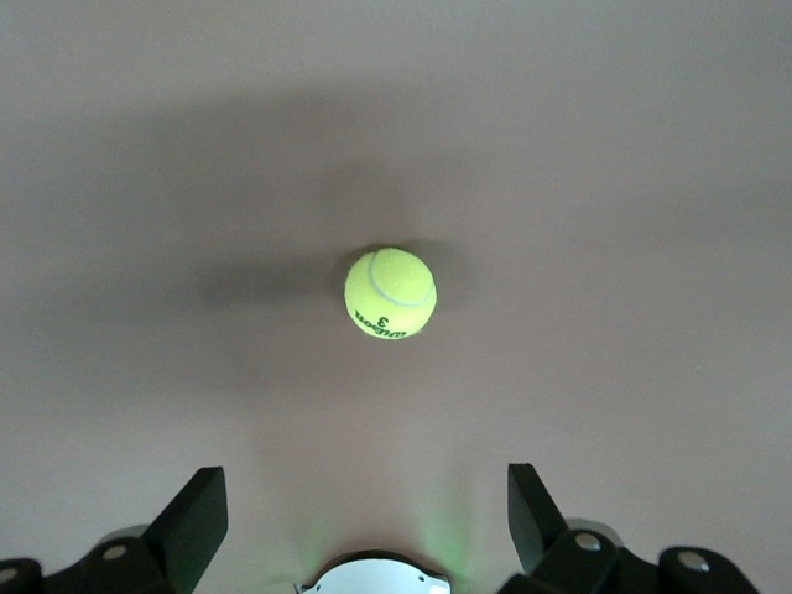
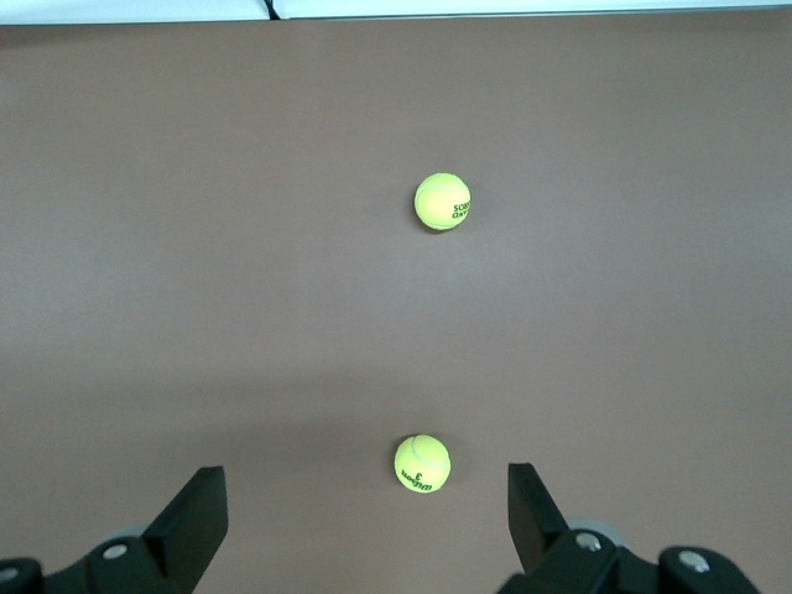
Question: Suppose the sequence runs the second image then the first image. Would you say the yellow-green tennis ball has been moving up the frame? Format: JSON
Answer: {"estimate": "yes"}

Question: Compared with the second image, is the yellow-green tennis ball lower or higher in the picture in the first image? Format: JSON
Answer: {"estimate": "higher"}

